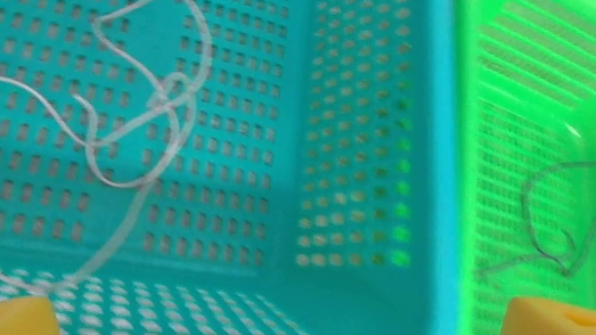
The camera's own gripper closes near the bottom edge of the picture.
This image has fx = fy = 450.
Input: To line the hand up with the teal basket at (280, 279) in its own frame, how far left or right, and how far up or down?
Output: right: 0.2 centimetres and down: 10.1 centimetres
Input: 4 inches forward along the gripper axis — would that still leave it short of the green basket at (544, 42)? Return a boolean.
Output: true
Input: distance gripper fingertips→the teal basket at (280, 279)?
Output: about 16.4 centimetres
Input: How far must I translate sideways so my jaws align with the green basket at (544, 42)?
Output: right: 19.9 centimetres
